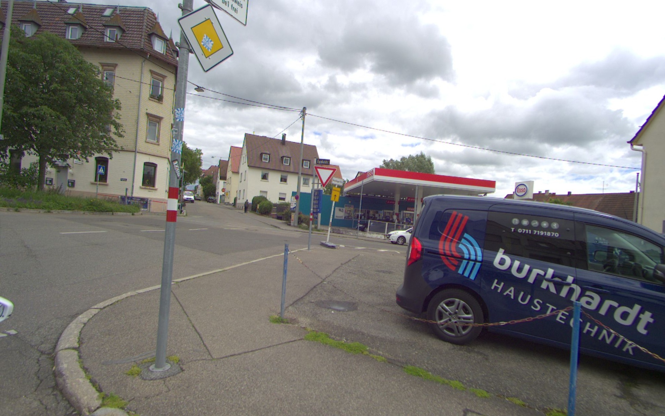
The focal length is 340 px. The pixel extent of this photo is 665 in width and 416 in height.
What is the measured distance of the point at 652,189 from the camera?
14.9 m

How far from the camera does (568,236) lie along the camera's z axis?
3780mm

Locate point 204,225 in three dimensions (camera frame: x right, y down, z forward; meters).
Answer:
(-6.88, 0.40, 18.08)

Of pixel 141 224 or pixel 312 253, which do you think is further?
pixel 141 224

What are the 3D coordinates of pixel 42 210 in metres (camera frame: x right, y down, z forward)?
(-11.82, -0.26, 13.86)

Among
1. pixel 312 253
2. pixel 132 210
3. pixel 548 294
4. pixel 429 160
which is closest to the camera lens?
pixel 548 294

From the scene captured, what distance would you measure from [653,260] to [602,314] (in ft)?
6.21

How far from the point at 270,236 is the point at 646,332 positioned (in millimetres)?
14399

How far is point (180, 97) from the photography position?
2685 millimetres

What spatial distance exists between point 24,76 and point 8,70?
572 mm

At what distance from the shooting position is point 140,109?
2637 centimetres

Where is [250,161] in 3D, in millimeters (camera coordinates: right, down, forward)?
(-12875, -8337, 52625)

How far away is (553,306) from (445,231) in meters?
1.37

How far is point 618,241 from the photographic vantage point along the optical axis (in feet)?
15.3

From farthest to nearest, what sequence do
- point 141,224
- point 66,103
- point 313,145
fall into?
point 313,145, point 66,103, point 141,224

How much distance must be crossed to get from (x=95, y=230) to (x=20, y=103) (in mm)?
11849

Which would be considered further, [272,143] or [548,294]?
[272,143]

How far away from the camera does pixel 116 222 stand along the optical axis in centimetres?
1433

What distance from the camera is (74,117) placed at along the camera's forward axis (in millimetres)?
16943

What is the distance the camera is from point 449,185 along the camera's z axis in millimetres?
29456

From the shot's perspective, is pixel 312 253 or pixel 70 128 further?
pixel 70 128

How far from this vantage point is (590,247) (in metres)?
3.73

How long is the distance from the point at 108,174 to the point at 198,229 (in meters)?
16.2
